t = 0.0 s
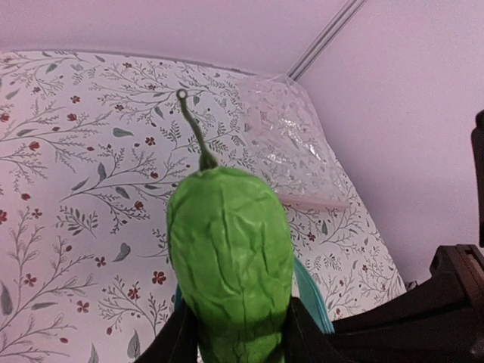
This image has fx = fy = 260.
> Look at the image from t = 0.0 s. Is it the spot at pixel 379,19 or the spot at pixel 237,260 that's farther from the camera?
spot at pixel 379,19
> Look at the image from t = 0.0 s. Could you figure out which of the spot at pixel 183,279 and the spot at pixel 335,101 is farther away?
spot at pixel 335,101
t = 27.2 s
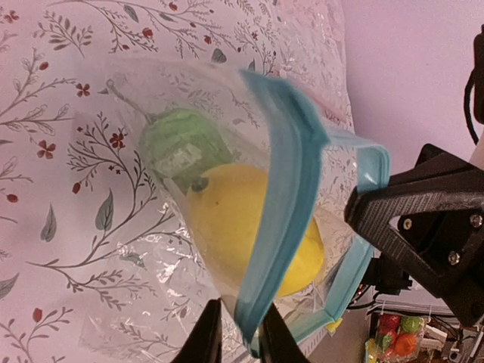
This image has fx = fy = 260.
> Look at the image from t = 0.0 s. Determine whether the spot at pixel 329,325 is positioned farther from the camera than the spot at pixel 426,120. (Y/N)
N.
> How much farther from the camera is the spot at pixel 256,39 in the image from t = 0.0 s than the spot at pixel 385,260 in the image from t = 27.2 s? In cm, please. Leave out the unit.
15
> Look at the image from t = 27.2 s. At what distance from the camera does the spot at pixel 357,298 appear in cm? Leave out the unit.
55
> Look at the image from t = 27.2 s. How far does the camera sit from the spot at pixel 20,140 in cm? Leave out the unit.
13
